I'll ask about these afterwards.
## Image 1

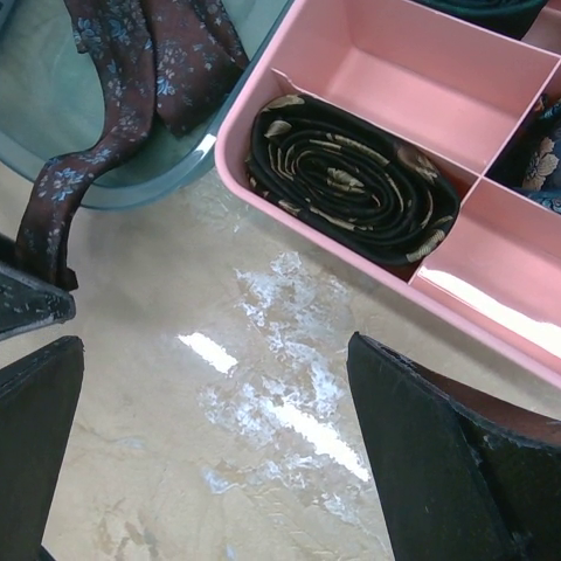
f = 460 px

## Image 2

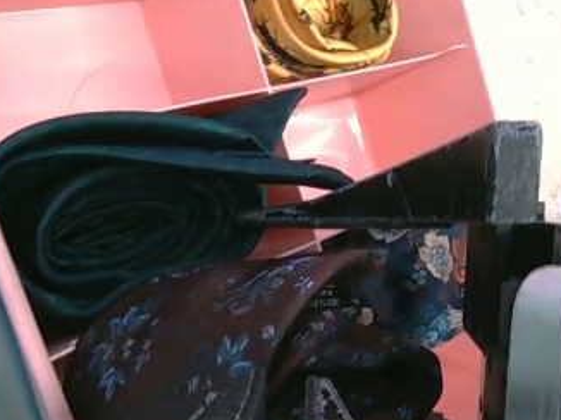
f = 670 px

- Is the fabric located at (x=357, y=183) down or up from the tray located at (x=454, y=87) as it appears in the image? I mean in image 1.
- down
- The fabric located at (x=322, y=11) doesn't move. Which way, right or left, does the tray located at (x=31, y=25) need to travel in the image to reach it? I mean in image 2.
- right
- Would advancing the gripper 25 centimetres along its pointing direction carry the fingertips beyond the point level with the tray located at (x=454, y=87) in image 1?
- yes
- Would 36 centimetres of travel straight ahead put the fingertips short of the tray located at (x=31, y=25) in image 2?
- no
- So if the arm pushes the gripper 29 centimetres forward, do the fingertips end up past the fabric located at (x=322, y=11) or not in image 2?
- yes
